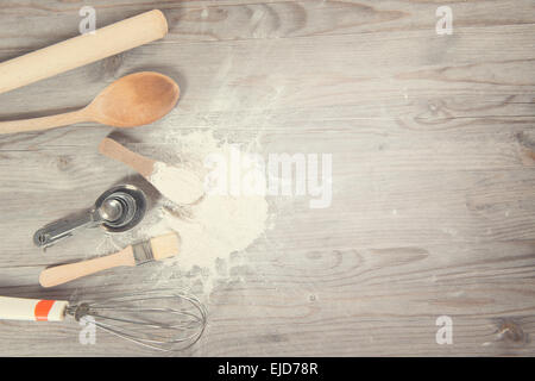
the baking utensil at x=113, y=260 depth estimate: 65.8 cm
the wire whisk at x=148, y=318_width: 6.9 cm
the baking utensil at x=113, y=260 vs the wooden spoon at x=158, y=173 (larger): the baking utensil
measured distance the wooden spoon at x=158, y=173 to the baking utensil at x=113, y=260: 12.0 cm
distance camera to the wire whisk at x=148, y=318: 67.7 cm
